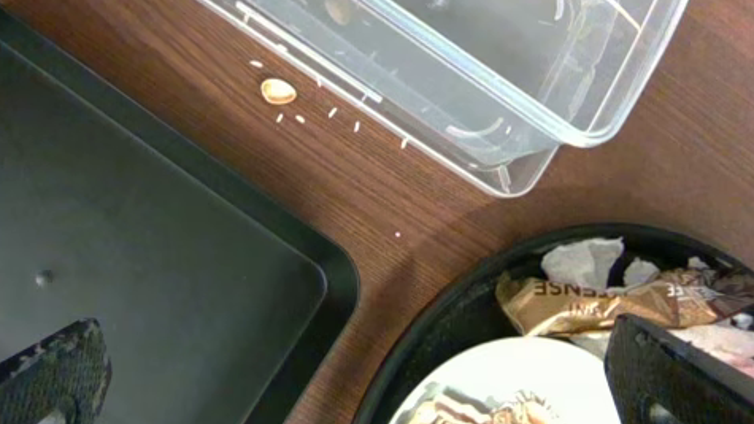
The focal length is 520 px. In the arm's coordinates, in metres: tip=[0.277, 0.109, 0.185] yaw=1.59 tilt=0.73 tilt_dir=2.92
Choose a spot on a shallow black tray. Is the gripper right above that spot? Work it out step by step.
Shallow black tray: at (43, 226)
Spot straight below the gripper: (283, 312)
Error right in the image ≈ -0.125 m
Error up in the image ≈ 0.041 m
Image right, in the arm's axes = (cos(yaw), sin(yaw)) = (cos(1.59), sin(1.59)) = (-0.019, 1.000)
Image up, in the arm's axes = (-sin(yaw), cos(yaw)) = (-1.000, -0.019)
Move = error right * image right + error up * image up = -0.125 * (-0.019, 1.000) + 0.041 * (-1.000, -0.019) = (-0.039, -0.126) m
Target = tip + move = (0.277, 0.109) + (-0.039, -0.126) = (0.238, -0.017) m
Distance to move = sqrt((-0.039)^2 + (-0.126)^2) = 0.132 m
Lined up (within 0.02 m)? 0.132 >= 0.02, so no
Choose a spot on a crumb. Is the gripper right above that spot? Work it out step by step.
Crumb: at (276, 91)
Spot straight below the gripper: (283, 312)
Error right in the image ≈ -0.011 m
Error up in the image ≈ 0.127 m
Image right, in the arm's axes = (cos(yaw), sin(yaw)) = (cos(1.59), sin(1.59)) = (-0.019, 1.000)
Image up, in the arm's axes = (-sin(yaw), cos(yaw)) = (-1.000, -0.019)
Move = error right * image right + error up * image up = -0.011 * (-0.019, 1.000) + 0.127 * (-1.000, -0.019) = (-0.127, -0.013) m
Target = tip + move = (0.277, 0.109) + (-0.127, -0.013) = (0.150, 0.096) m
Distance to move = sqrt((-0.127)^2 + (-0.013)^2) = 0.128 m
Lined up (within 0.02 m)? 0.128 >= 0.02, so no
